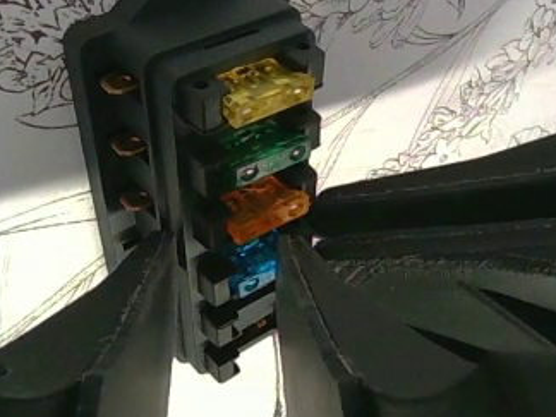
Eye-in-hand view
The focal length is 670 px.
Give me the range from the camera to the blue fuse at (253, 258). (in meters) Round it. 0.15 meters
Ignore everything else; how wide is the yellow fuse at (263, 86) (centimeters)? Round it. 1 centimeter
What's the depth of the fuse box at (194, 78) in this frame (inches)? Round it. 5 inches
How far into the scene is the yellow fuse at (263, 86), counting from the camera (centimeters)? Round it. 13 centimeters
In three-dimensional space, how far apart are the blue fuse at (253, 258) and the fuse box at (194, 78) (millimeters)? 49 millimeters
